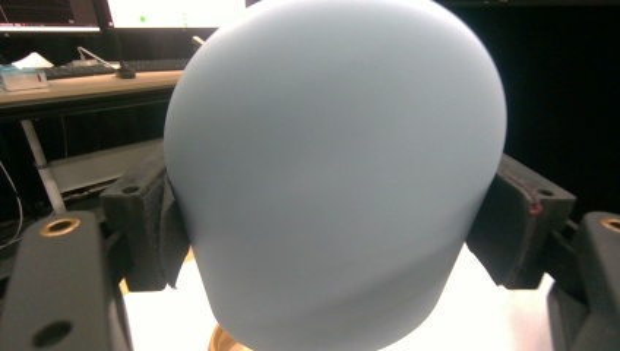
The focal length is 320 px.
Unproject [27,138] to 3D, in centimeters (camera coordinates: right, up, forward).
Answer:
(-106.6, 14.2, 118.5)

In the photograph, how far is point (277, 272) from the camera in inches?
3.08

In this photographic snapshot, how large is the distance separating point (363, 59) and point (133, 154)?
168.6cm

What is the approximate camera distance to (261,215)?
7.2 centimetres

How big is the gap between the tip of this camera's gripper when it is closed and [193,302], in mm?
309

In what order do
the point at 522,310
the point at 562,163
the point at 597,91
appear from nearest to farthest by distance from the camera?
1. the point at 522,310
2. the point at 597,91
3. the point at 562,163

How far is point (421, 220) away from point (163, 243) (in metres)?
0.063

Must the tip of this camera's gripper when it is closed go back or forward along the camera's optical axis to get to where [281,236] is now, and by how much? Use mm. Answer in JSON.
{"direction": "back", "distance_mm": 34}

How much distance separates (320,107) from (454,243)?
0.051 m

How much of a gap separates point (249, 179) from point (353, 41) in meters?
0.035

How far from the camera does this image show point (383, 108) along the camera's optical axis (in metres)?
0.066

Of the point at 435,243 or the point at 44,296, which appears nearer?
the point at 44,296

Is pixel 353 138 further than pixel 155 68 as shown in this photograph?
No

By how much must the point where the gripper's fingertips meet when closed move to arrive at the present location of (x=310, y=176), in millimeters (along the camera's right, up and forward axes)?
(-5, -5, -39)

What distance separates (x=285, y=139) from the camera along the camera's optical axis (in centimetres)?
6.6

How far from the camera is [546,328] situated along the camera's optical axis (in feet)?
1.069

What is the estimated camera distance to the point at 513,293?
0.370 metres

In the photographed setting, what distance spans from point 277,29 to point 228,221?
0.043 metres

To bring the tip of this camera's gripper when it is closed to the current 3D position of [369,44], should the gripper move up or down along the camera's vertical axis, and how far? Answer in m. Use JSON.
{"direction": "up", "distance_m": 0.021}

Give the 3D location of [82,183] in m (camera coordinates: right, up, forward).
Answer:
(-1.020, -0.034, 1.410)

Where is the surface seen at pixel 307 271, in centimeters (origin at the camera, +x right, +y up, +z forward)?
(-0.1, -2.3, 7.8)

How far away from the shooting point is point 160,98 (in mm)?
1028

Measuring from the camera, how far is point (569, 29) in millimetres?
853

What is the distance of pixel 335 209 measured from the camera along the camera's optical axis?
0.072m

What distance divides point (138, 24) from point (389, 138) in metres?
1.623

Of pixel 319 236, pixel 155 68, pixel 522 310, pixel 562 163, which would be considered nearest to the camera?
pixel 319 236

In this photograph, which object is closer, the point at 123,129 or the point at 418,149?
the point at 418,149
